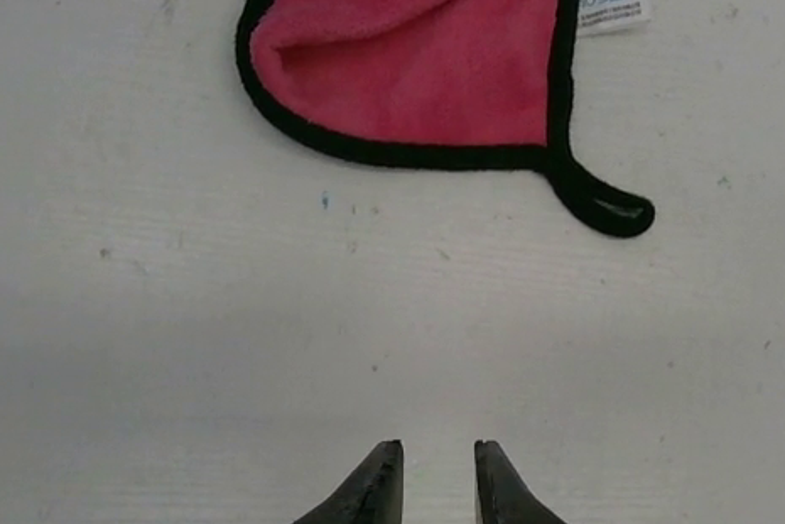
The white label at <613, 5>: left or right of the hand?
[A] left
[B] right
Answer: B
Checking alignment with the pink towel at <407, 48>: does the arm go left or right?
[A] right
[B] left
Answer: B
Quick check: fingertips to the white label at <613, 5>, along the approach axis, how far?
[A] 18 cm
[B] 9 cm
Answer: A
